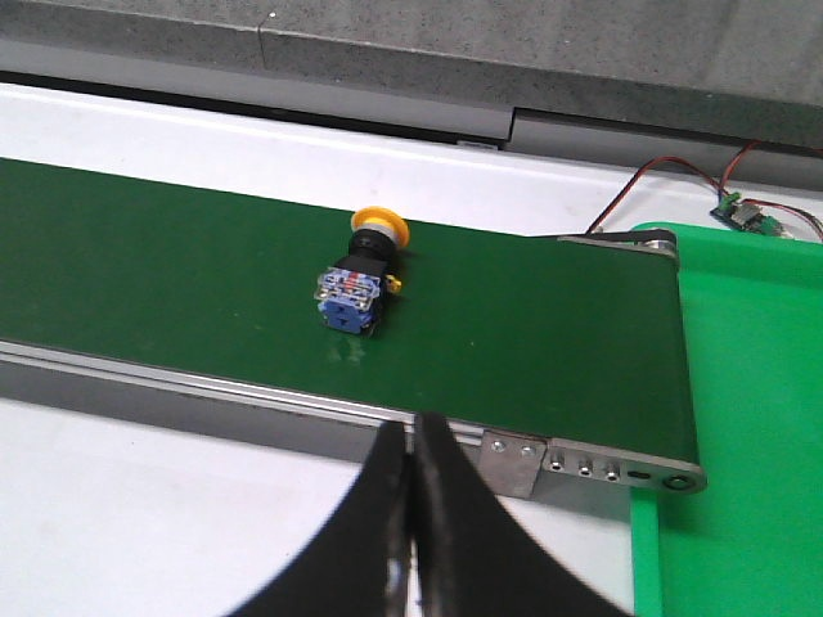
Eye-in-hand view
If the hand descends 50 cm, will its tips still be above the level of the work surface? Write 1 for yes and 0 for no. 0
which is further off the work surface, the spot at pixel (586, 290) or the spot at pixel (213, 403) spot at pixel (586, 290)
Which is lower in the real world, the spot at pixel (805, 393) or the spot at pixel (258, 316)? spot at pixel (805, 393)
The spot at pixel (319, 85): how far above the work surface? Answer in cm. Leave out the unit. 4.0
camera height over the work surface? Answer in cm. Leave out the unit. 36.4
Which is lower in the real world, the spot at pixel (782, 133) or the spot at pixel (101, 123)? spot at pixel (101, 123)
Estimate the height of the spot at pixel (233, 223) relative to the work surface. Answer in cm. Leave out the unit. 6.8
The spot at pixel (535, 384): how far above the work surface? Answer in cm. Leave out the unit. 6.8
